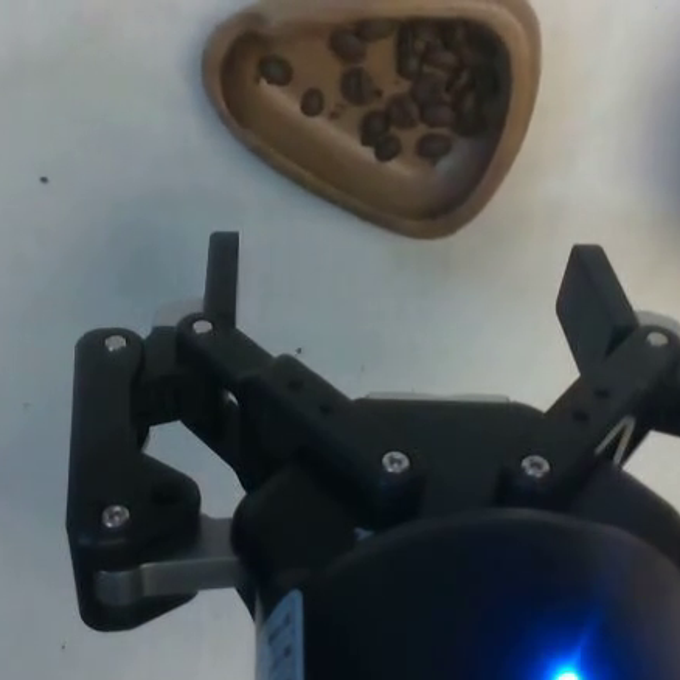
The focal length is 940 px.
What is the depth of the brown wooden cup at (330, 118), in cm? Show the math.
True size: about 8.9 cm
Edge pixels: (222, 118), (528, 118)
Size in pixels = 528 - 222 = 306 px
Distance = focal length * true size / size in pixels = 940 * 8.9 / 306 = 27.3 cm
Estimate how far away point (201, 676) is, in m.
0.474
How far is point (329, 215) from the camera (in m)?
0.321
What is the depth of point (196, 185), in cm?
31.9
